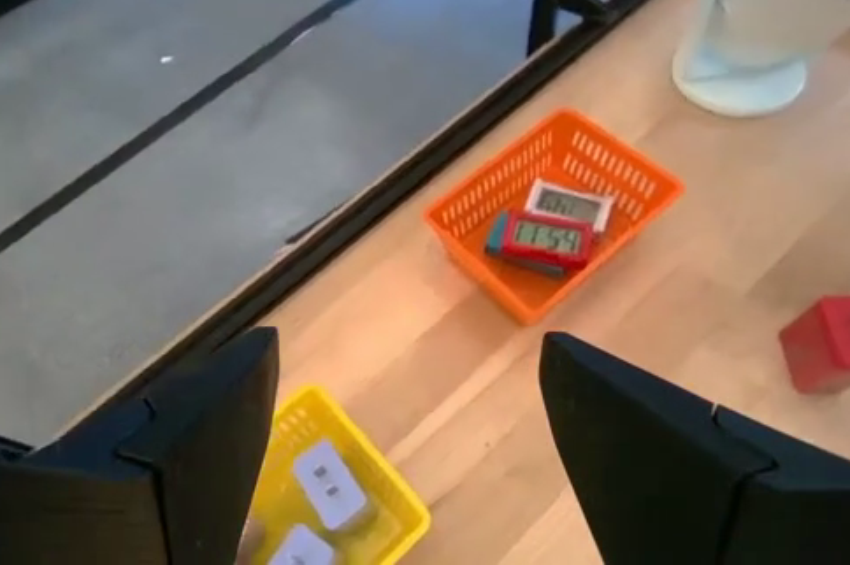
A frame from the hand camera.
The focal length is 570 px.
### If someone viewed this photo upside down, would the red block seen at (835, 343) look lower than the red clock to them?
no

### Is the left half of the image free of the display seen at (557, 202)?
yes

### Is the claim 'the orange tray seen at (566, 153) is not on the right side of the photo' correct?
no

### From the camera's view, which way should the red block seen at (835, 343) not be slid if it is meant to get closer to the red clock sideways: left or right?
right

